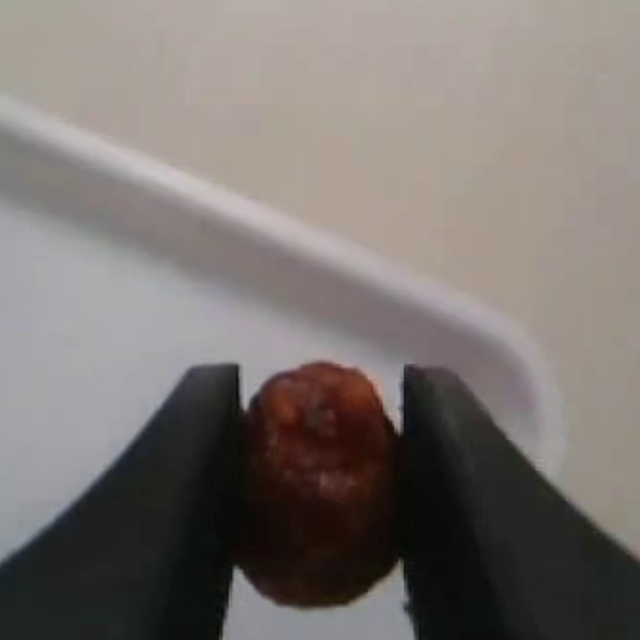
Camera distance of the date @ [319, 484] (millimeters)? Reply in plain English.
In this image, the depth of the date @ [319, 484] is roughly 103 mm.
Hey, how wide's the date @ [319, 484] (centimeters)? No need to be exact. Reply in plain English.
Edge to edge, the date @ [319, 484] spans 2 cm.
